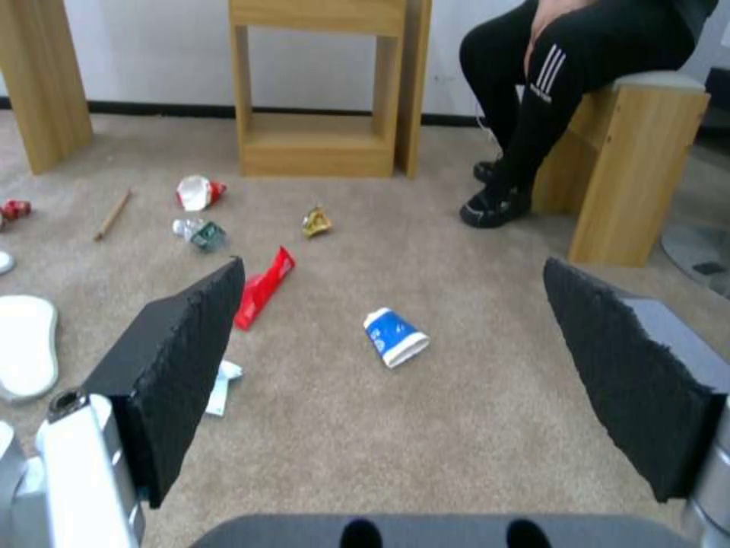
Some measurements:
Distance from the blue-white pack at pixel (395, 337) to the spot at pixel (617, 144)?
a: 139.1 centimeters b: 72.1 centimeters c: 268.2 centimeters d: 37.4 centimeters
b
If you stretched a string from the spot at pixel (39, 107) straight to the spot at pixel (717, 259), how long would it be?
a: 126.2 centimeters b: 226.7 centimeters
b
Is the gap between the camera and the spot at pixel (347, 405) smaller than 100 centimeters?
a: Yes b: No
a
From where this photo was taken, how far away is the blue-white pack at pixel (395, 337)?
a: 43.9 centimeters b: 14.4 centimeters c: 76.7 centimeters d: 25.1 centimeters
c
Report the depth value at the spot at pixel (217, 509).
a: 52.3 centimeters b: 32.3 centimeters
a
